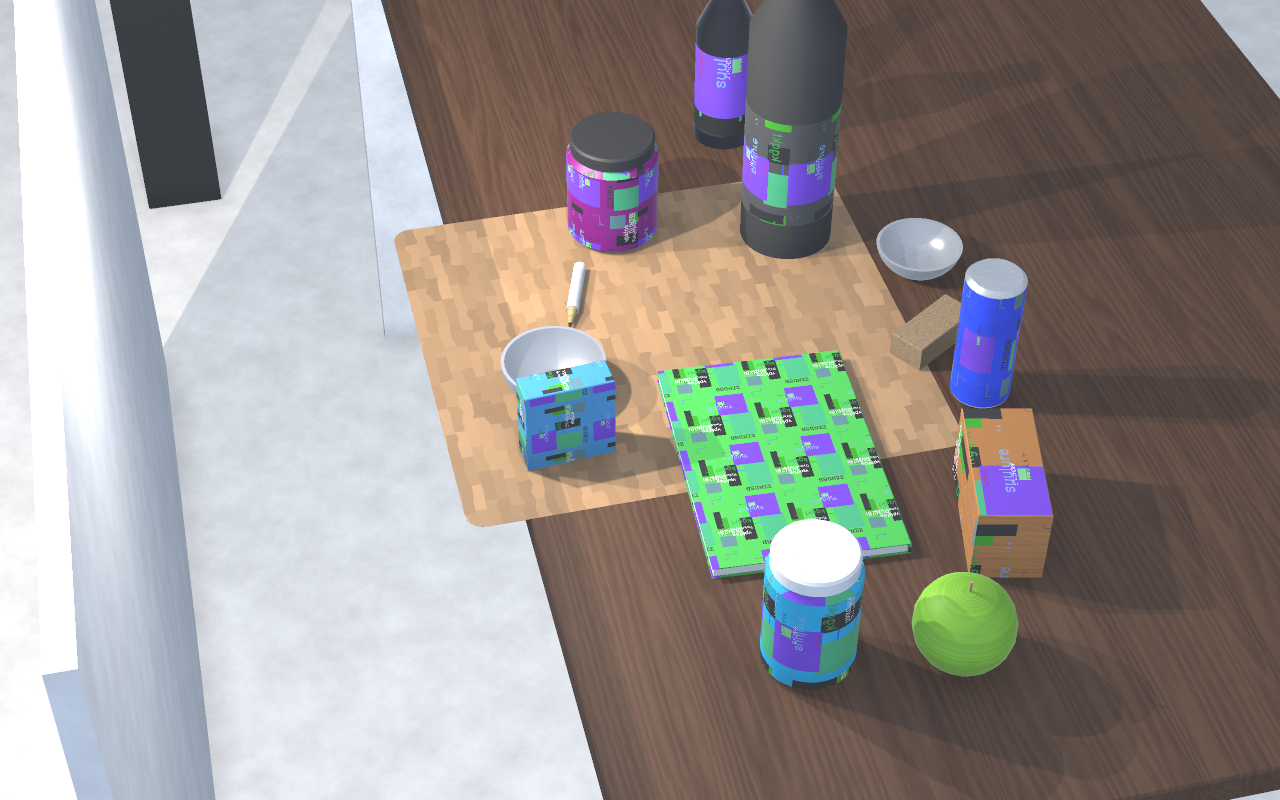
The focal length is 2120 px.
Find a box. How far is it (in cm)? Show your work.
Location: (1002, 493)
Edge pixels: (990, 408), (1015, 577)
Size in the image = sqrt((1015 - 990)^2 + (577 - 408)^2) = 171 px
True size ≈ 14.4 cm
Depth = focal length * true size / size in the image = 2120 * 14.4 / 171 = 178.5 cm
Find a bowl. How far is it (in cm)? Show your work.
Location: (919, 248)
Edge pixels: (877, 249), (962, 249)
Size in the image = 962 - 877 = 85 px
True size ≈ 8.0 cm
Depth = focal length * true size / size in the image = 2120 * 8.0 / 85 = 199.5 cm
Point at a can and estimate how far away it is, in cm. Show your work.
Location: (988, 332)
Edge pixels: (958, 329), (1018, 337)
Size in the image = sqrt((1018 - 958)^2 + (337 - 329)^2) = 61 px
True size ≈ 5.2 cm
Depth = focal length * true size / size in the image = 2120 * 5.2 / 61 = 180.7 cm
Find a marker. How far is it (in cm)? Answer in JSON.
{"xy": [575, 291], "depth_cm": 197.5}
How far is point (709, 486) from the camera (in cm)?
178.7
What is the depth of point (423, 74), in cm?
225.9
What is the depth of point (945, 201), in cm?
209.9
